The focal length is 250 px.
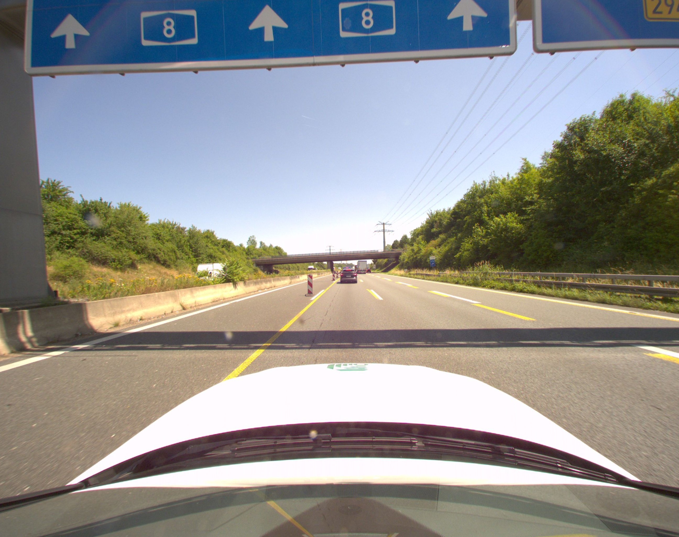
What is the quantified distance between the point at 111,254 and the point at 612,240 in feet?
178

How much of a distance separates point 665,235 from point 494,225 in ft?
45.0

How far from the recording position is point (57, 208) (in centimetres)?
3307

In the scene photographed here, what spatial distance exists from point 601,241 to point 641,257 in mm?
3569

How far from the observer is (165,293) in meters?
9.22

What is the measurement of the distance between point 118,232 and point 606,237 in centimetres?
5510

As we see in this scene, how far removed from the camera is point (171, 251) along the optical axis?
48.2 meters

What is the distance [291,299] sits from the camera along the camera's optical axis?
42.0 ft

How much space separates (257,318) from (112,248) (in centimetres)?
4235

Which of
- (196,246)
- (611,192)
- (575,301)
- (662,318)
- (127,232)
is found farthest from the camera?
(196,246)

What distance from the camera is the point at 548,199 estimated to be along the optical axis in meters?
25.0

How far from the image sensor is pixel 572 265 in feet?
56.7

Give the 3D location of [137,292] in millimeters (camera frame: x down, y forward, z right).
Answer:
(865, 8696, -7064)

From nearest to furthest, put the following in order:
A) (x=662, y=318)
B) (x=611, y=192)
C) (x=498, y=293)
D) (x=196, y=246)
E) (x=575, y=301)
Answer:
(x=662, y=318) → (x=575, y=301) → (x=498, y=293) → (x=611, y=192) → (x=196, y=246)

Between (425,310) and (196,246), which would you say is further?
(196,246)

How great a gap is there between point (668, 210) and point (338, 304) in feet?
56.7

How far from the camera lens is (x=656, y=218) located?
13124mm

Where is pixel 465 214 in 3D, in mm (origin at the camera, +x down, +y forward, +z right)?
(-9104, 44280, 21086)

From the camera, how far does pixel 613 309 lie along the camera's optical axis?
8827mm

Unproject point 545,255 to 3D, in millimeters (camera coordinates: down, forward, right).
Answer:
(-876, 19969, 15809)

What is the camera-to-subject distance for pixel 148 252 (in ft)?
140

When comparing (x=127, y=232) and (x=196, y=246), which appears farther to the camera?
(x=196, y=246)

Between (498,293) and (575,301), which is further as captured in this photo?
(498,293)
